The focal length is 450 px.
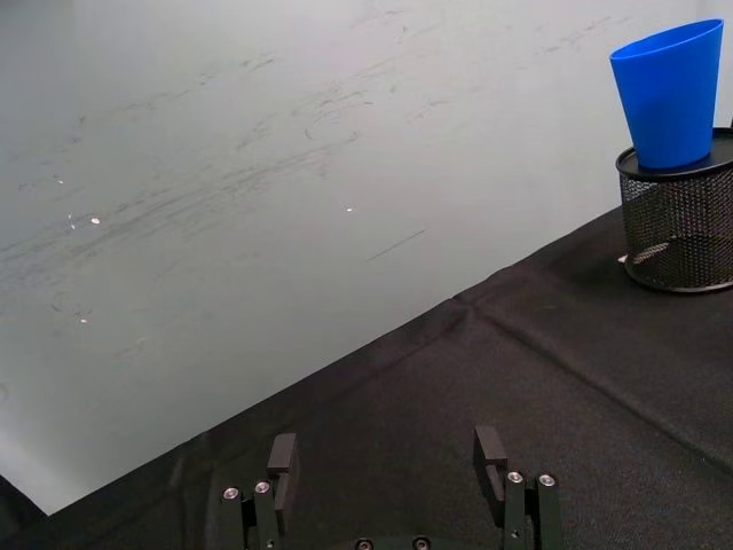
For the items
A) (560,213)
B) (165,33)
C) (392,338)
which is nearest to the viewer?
(392,338)

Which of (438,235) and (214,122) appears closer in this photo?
(214,122)

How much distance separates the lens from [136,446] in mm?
696

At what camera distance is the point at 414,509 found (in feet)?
0.865

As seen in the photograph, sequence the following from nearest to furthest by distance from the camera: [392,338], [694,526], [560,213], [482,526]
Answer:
[694,526] < [482,526] < [392,338] < [560,213]

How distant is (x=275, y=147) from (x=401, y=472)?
1.590 ft

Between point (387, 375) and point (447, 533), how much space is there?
5.93 inches

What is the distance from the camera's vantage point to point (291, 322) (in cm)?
72.2

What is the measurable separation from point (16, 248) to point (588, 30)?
919mm

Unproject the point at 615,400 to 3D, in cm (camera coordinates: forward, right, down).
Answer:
(27.9, 15.4, 8.3)

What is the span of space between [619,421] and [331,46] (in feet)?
1.877

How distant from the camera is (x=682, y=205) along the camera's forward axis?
12.07 inches

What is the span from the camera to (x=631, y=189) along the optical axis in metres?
0.333

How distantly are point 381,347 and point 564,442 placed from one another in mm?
187

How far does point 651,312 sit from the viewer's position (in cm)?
33.3

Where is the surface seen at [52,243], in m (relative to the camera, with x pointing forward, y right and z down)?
(0.577, -0.408, -0.031)

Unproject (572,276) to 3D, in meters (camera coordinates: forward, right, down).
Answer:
(0.406, 0.184, 0.008)

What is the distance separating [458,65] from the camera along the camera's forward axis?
2.278 ft

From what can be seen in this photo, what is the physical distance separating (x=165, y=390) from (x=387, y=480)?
51.1 cm

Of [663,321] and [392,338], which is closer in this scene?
[663,321]

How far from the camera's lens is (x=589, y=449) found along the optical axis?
0.841 ft

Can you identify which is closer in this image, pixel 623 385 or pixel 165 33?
pixel 623 385

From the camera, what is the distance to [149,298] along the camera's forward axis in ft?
2.089
